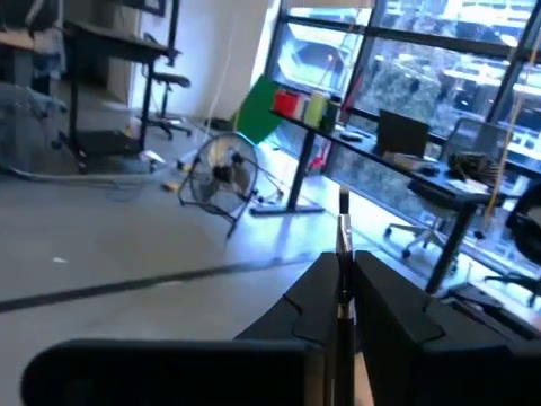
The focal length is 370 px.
<question>What is the depth value of the thin brush at column 343, row 244, in centimetres? Number only.</question>
<answer>10</answer>
<question>Which is nearest the camera out of the surface at column 111, row 204 and the surface at column 450, row 243?</question>
<answer>surface at column 450, row 243</answer>
<question>State how much farther from the camera the surface at column 173, row 185 is than the surface at column 406, row 289. Answer in centimetres. Number only.</question>
<answer>284</answer>
<question>Camera distance of the surface at column 259, row 105, in centimetres? Number only.</question>
<answer>430</answer>
